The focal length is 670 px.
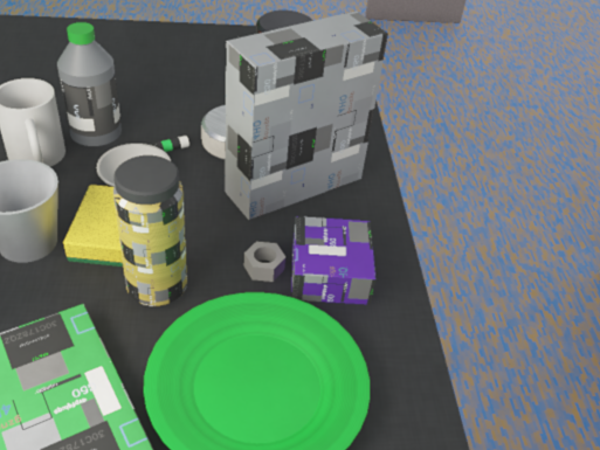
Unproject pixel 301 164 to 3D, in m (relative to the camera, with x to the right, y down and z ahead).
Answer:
(0.001, -0.070, 0.782)

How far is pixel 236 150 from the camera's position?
0.76 metres

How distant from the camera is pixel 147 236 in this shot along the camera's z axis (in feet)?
2.01

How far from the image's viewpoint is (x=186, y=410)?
0.59 metres

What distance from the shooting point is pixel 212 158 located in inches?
34.34

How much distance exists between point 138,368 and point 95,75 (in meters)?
0.37

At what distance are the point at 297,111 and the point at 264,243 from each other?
0.482ft

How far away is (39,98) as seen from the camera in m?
0.83

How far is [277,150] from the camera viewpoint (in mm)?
745

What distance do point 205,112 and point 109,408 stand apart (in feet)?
1.61

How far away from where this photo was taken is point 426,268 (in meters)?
2.10

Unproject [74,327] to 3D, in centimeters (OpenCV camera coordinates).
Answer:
(-21.3, 9.7, 63.1)

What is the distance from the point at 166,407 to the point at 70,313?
139mm

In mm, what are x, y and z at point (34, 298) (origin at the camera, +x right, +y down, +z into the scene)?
(-270, 75, 679)

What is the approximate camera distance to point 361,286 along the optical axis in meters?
0.69

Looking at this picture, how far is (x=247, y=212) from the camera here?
0.79 m
